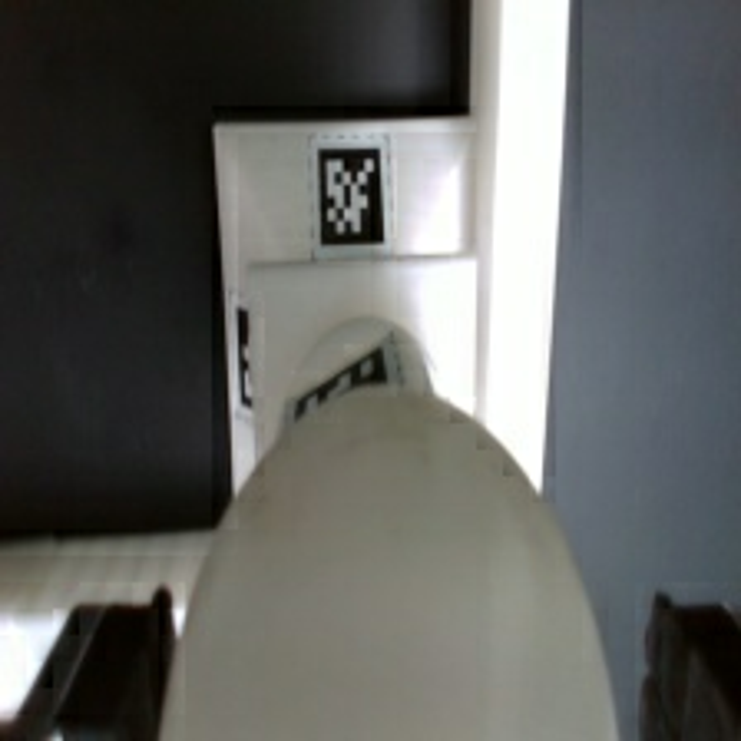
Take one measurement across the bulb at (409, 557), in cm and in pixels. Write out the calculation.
Real span ≈ 4.8 cm
Opposite edges: (206, 557), (570, 557)
Apparent span = 570 - 206 = 364 px
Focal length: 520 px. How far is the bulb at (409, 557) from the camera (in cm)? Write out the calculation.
Distance = focal length · real span / apparent span = 520 · 4.8 / 364 = 6.9 cm
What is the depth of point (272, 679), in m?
0.060
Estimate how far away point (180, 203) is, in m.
0.179
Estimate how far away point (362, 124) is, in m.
0.180
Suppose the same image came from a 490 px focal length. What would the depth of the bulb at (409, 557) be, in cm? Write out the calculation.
Distance = focal length · real span / apparent span = 490 · 4.8 / 364 = 6.5 cm
